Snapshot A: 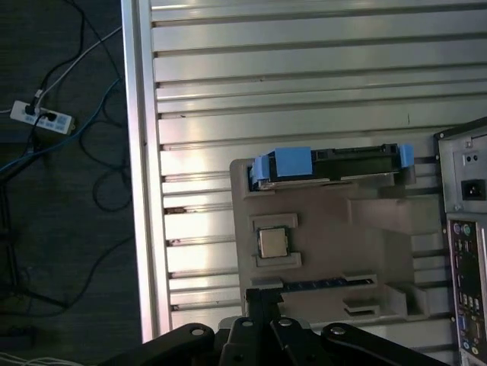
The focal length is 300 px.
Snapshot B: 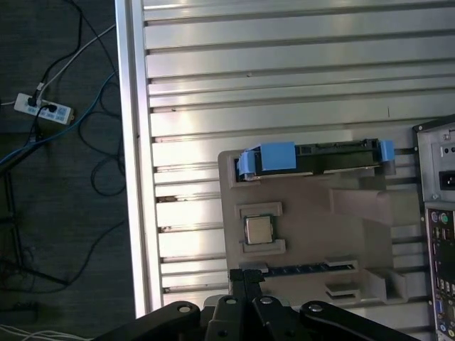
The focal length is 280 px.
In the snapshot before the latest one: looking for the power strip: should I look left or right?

left

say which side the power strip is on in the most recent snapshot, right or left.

left

